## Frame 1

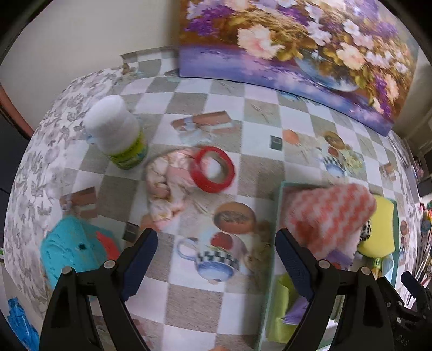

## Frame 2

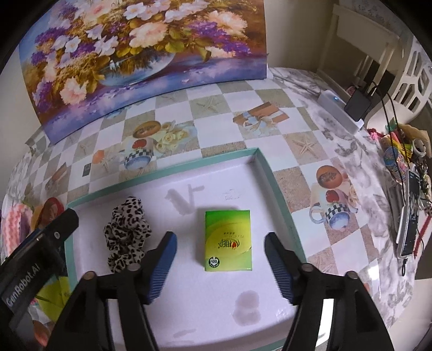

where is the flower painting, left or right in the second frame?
Left
